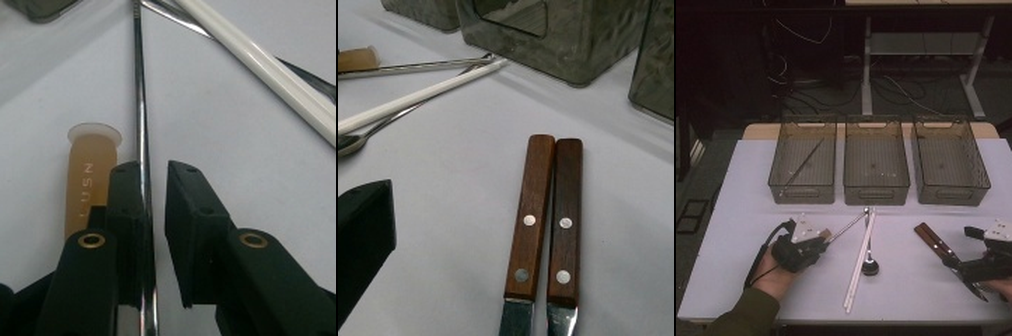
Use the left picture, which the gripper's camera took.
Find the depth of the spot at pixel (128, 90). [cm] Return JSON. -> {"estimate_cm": 15.4}
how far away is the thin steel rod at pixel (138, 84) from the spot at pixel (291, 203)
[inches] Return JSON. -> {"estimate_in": 3.3}
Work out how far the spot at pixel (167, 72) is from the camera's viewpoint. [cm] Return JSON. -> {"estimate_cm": 16.1}
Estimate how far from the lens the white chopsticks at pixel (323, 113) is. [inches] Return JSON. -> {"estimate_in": 6.0}
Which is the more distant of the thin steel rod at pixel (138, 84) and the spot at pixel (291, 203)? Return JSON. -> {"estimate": "thin steel rod at pixel (138, 84)"}
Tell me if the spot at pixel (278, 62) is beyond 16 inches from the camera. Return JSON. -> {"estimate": false}
